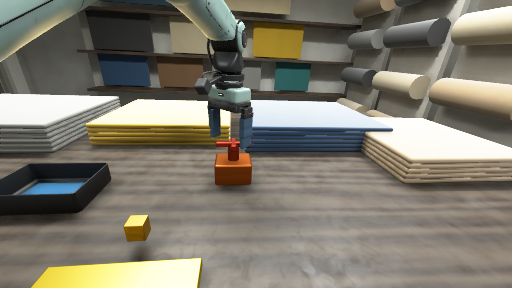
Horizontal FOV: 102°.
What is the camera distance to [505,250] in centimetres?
38.9

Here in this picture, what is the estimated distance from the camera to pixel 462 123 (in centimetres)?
182.3

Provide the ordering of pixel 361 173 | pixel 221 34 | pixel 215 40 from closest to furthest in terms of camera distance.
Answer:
pixel 221 34
pixel 215 40
pixel 361 173

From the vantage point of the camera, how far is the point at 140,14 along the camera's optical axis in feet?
9.832

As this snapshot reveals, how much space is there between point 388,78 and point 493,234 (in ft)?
8.023

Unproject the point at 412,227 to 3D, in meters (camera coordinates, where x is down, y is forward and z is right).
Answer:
(0.174, 0.433, 0.325)

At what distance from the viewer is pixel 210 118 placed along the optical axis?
0.527 metres

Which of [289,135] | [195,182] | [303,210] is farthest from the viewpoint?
[289,135]

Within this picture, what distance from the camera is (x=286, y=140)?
72.7 centimetres

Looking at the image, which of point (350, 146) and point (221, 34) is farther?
point (350, 146)

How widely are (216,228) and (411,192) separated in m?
0.510

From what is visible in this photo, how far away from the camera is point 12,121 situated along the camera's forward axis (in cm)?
63.2

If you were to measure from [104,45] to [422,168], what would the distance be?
401.0 cm

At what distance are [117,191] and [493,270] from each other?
751 mm

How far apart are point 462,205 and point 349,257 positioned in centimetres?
37.7

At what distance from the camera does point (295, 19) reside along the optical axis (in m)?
3.408

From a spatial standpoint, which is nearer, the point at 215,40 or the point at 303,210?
the point at 215,40

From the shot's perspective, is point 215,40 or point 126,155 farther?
point 126,155

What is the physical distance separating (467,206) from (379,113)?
8.137ft

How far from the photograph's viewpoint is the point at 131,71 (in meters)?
3.273

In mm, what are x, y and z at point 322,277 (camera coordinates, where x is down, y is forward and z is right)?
(208, 325, 104)

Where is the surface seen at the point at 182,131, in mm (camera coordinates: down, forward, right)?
(-44, 733, -259)

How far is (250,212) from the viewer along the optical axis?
452mm
